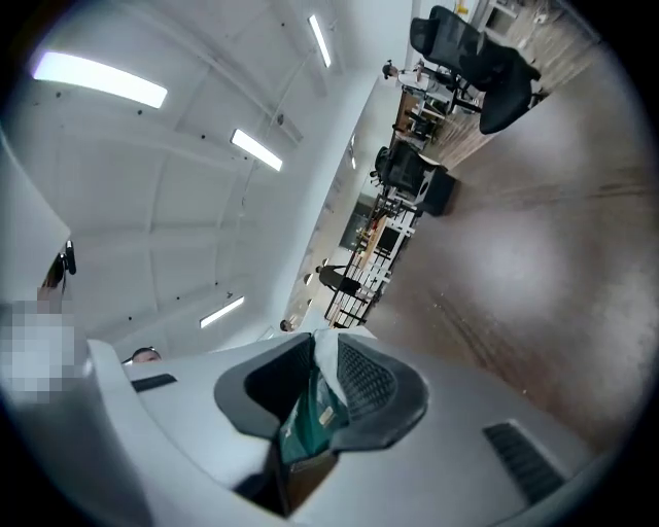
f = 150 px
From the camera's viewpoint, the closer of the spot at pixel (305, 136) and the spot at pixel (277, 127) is the spot at pixel (277, 127).
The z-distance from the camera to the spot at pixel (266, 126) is eight feet.
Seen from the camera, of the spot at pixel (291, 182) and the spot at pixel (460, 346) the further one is the spot at pixel (291, 182).
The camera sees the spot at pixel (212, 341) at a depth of eleven feet.
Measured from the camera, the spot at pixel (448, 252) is one foot away.
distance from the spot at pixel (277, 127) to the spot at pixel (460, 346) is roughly thirteen feet
